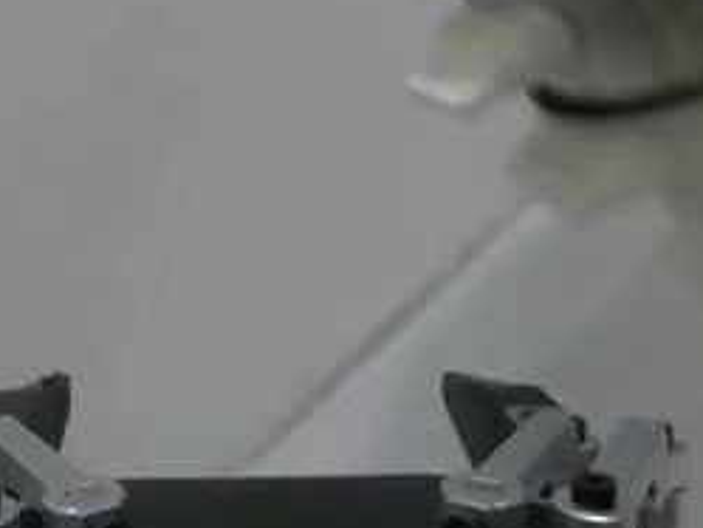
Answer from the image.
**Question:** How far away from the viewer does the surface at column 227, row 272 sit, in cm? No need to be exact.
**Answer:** 68 cm

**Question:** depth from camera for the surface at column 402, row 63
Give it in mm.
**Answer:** 661 mm

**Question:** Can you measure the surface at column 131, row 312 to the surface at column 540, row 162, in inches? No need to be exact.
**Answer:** 15 in

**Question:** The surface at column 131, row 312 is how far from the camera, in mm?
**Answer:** 674 mm

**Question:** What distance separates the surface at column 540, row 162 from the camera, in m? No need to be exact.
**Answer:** 0.38 m

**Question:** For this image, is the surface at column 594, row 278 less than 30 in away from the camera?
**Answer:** yes

